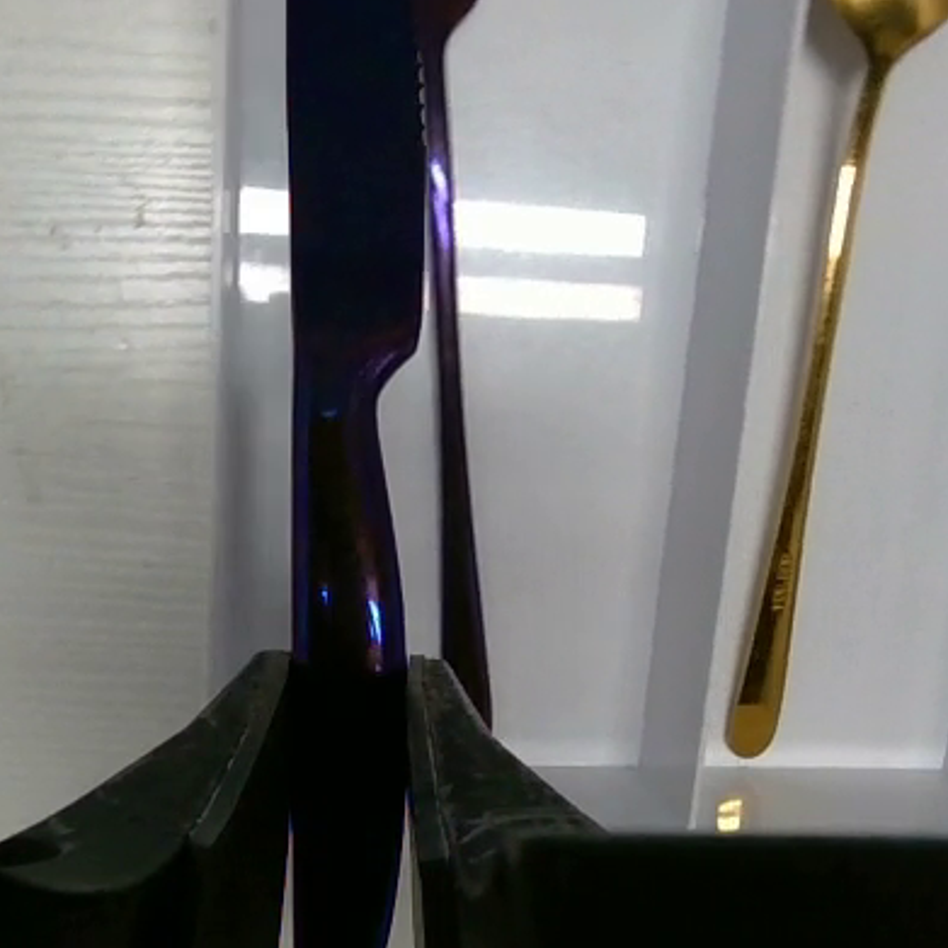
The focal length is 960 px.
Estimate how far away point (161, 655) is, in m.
0.22
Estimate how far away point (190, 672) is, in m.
0.22
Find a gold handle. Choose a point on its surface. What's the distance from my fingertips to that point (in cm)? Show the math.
Where the fingertips would meet: at (352, 678), depth ~ 14.9 cm
Gold handle: at (762, 677), depth ~ 22.5 cm
Ahead = object depth - fingertip depth = 22.5 - 14.9 = 7.6 cm
Right of the fingertips ~ 9.4 cm
Down from the fingertips ~ 0.8 cm
Straight-line distance = sqrt(ahead**2 + right**2 + down**2) = sqrt(7.6**2 + 9.4**2 + 0.8**2) = 12.1 cm
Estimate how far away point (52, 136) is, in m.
0.19
